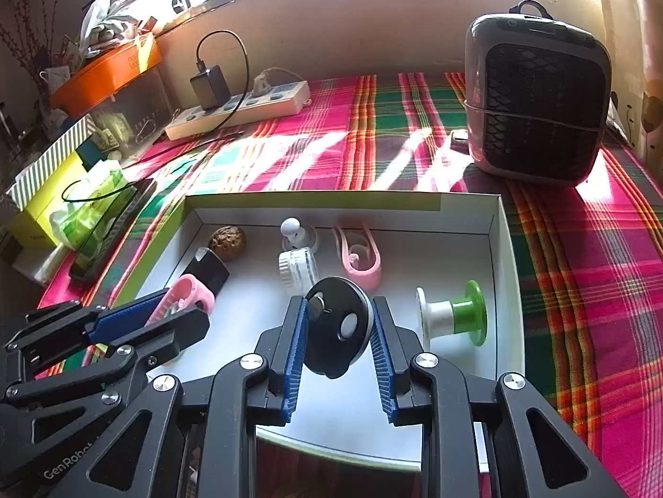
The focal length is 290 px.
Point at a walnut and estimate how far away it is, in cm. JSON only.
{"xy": [227, 241], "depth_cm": 19.6}
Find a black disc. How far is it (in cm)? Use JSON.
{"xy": [337, 331], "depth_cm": 10.9}
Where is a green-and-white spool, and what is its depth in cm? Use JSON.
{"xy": [456, 312], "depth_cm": 12.4}
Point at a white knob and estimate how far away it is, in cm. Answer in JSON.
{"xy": [295, 233], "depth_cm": 18.3}
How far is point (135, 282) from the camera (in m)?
0.18
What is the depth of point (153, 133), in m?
0.51
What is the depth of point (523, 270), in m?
0.16
